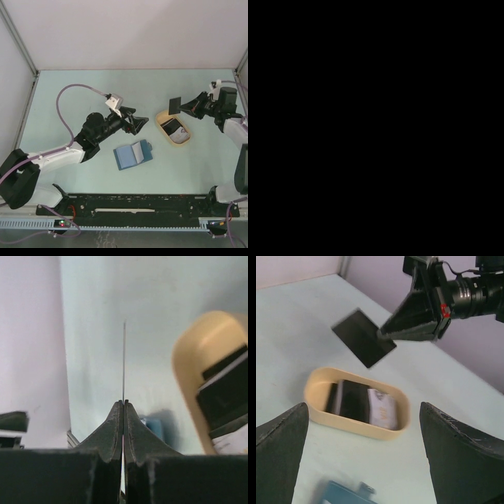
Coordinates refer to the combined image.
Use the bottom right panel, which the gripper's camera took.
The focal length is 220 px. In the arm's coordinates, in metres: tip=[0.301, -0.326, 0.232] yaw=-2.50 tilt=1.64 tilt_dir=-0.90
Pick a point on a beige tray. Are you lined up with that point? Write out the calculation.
Beige tray: at (316, 385)
Where the gripper would land, going straight down: (314, 500)
Error right in the image: about -0.028 m
Error up in the image: about 0.190 m
Image right, in the arm's axes = (cos(yaw), sin(yaw)) = (cos(-2.50), sin(-2.50)) = (-0.801, -0.598)
Image up, in the arm's axes = (-sin(yaw), cos(yaw)) = (0.598, -0.801)
Move = error right * image right + error up * image up = -0.028 * (-0.801, -0.598) + 0.190 * (0.598, -0.801) = (0.136, -0.135) m
New position = tip + move = (0.301, -0.326) + (0.136, -0.135) = (0.437, -0.461) m
Distance to move = sqrt(0.136^2 + (-0.135)^2) = 0.192 m
Lined up (within 0.02 m)? 0.192 >= 0.02, so no
